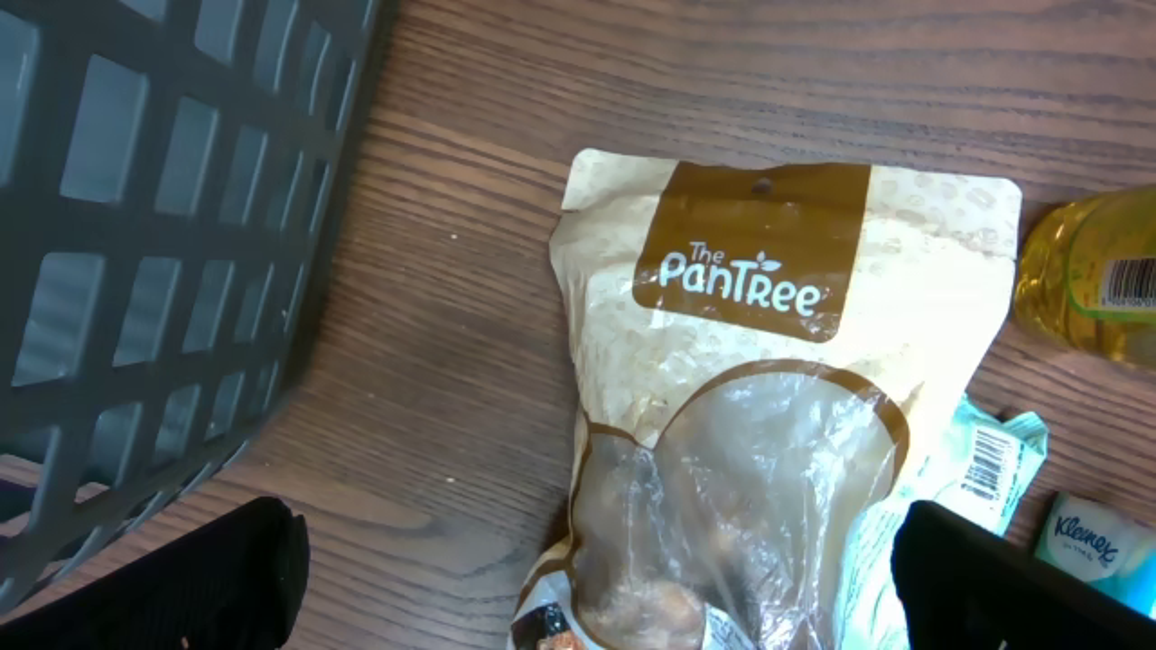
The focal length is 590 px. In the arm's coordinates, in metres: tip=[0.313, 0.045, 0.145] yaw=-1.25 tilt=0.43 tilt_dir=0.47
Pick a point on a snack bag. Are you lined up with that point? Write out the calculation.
Snack bag: at (777, 362)
Going straight down, the gripper lands at: (597, 413)
Gap right in the image ≈ 0.059 m
Gap up in the image ≈ 0.019 m
Image right, in the arm's axes = (cos(yaw), sin(yaw)) = (cos(-1.25), sin(-1.25)) = (0.315, -0.949)
Image up, in the arm's axes = (-sin(yaw), cos(yaw)) = (0.949, 0.315)
Move = gap right * image right + gap up * image up = 0.059 * (0.315, -0.949) + 0.019 * (0.949, 0.315) = (0.037, -0.050) m
Target = tip + move = (0.313, 0.045) + (0.037, -0.050) = (0.350, -0.005) m
Length of the move = sqrt(0.037^2 + (-0.050)^2) = 0.062 m
Lined up (within 0.02 m)? 0.062 >= 0.02, so no
